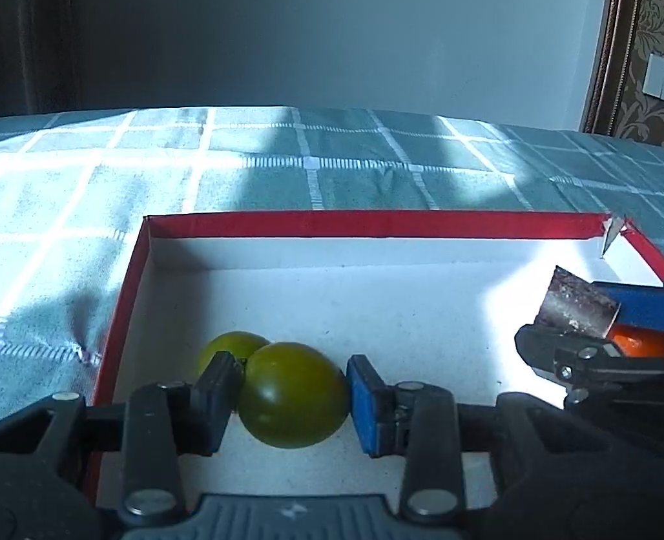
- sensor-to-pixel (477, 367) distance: 22.7 cm
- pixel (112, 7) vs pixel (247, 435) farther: pixel (112, 7)
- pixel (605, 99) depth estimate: 85.3 cm
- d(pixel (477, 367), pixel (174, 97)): 104.4 cm
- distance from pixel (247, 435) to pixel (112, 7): 113.8 cm
